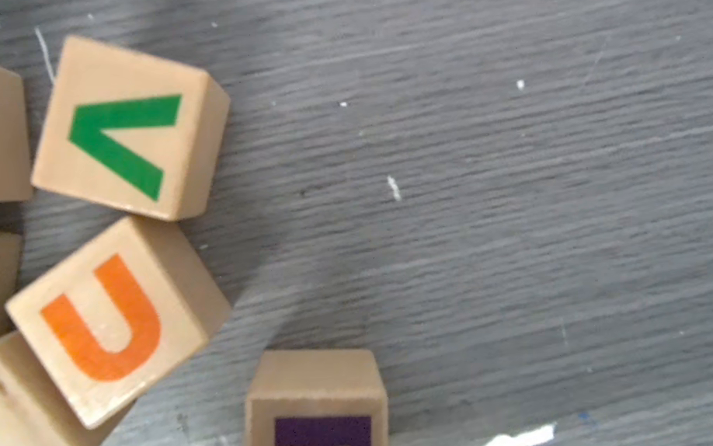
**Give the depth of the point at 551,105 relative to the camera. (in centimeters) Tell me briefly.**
The point at 551,105 appears at a camera distance of 13.3 centimeters.

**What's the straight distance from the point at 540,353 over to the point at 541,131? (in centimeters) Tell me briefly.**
The real-world distance between the point at 540,353 and the point at 541,131 is approximately 5.4 centimeters.

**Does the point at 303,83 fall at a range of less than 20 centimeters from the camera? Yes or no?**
Yes.

